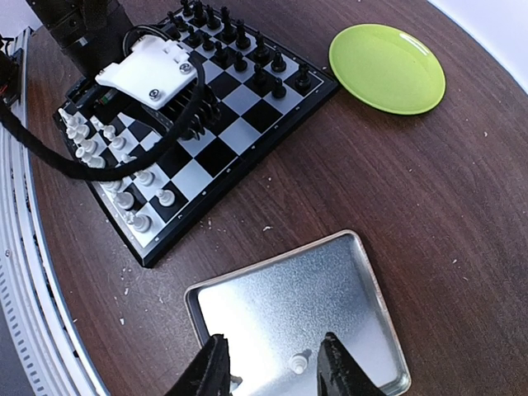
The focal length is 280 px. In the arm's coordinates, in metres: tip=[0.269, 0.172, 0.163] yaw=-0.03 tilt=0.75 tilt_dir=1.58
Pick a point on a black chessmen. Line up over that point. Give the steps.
Black chessmen: pixel (239, 37)
Going straight down, the gripper lands at: (279, 313)
Error right in the picture ~ -0.039 m
Error up in the picture ~ 0.309 m
Picture right, in the arm's axes = (cos(yaw), sin(yaw)) = (cos(-0.03), sin(-0.03)) = (1.000, -0.030)
Picture up, in the arm's axes = (-sin(yaw), cos(yaw)) = (0.030, 1.000)
Move = error right * picture right + error up * picture up = -0.039 * (1.000, -0.030) + 0.309 * (0.030, 1.000) = (-0.030, 0.310) m
New position = tip + move = (0.269, 0.172) + (-0.030, 0.310) = (0.239, 0.482) m
Length of the move = sqrt((-0.030)**2 + 0.310**2) = 0.311 m
Lined up before the move (within 0.02 m)? 0.311 >= 0.02, so no
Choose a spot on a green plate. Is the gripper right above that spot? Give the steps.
Green plate: pixel (388, 66)
Going straight down, the gripper lands at: (279, 313)
Error right in the picture ~ 0.146 m
Error up in the picture ~ 0.272 m
Picture right, in the arm's axes = (cos(yaw), sin(yaw)) = (cos(-0.03), sin(-0.03)) = (1.000, -0.030)
Picture up, in the arm's axes = (-sin(yaw), cos(yaw)) = (0.030, 1.000)
Move = error right * picture right + error up * picture up = 0.146 * (1.000, -0.030) + 0.272 * (0.030, 1.000) = (0.154, 0.268) m
New position = tip + move = (0.269, 0.172) + (0.154, 0.268) = (0.423, 0.440) m
Length of the move = sqrt(0.154**2 + 0.268**2) = 0.309 m
Lined up (within 0.02 m)? 0.309 >= 0.02, so no
